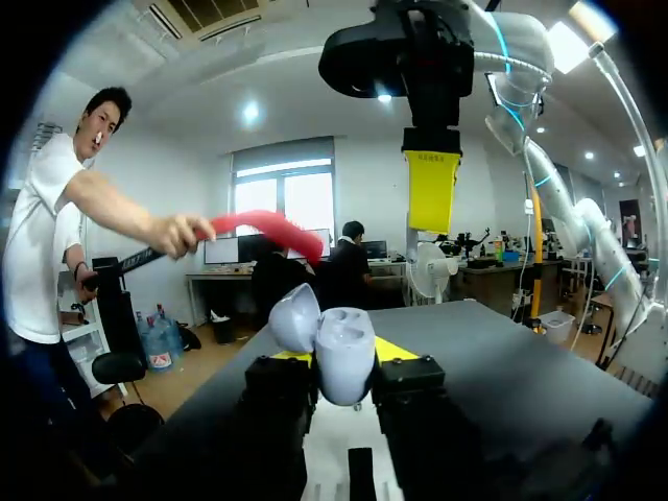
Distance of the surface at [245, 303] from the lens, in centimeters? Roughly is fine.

286cm

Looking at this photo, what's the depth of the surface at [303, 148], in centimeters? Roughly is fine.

287cm

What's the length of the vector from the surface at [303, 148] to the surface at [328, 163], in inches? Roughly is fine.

17in

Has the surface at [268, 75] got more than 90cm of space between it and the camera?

Yes

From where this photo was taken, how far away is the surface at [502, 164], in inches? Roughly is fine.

99in

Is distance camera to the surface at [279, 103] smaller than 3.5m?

Yes

